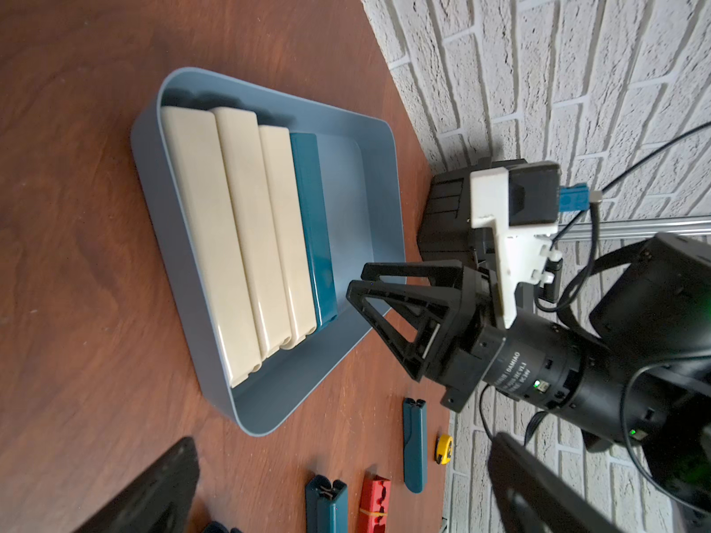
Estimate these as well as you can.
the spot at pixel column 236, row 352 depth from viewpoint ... 17 centimeters
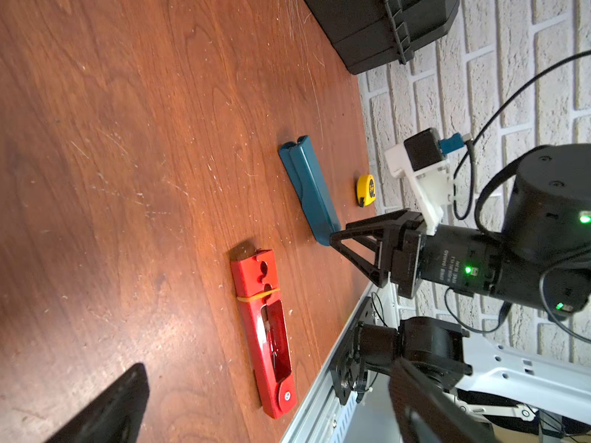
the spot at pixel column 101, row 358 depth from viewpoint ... 13 centimeters
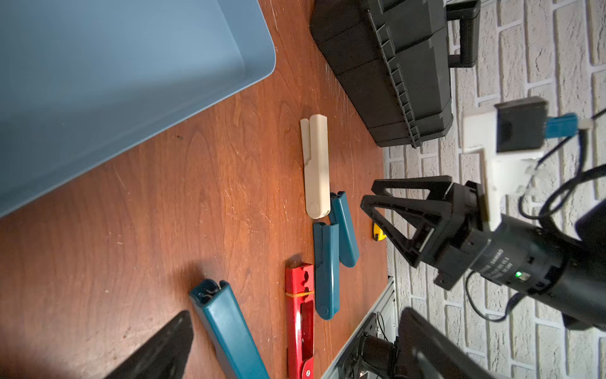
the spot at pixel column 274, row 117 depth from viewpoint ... 29 centimeters
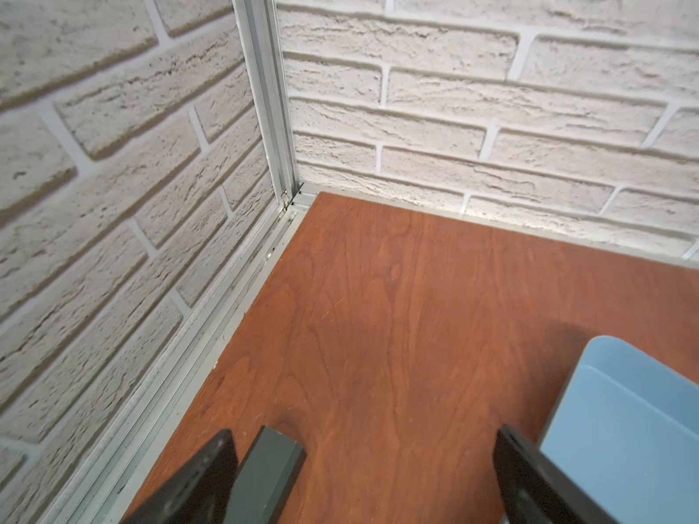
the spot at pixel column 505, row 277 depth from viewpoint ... 36 centimeters
